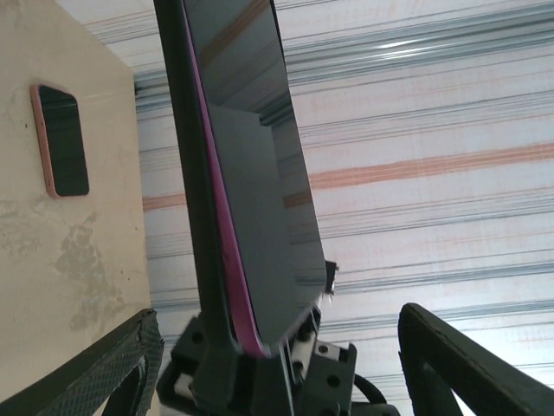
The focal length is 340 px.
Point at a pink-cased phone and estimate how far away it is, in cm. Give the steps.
Location: (35, 97)
Endpoints: (34, 84), (54, 197)
Size in the image = √((54 - 34)² + (197 - 84)²) = 115 px
Real size ≈ 14.5 cm
Distance = focal length · real size / size in the image = 340 · 14.5 / 115 = 42.9 cm
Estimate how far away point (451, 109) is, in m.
0.692
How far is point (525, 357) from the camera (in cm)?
64.5
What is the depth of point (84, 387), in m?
0.063
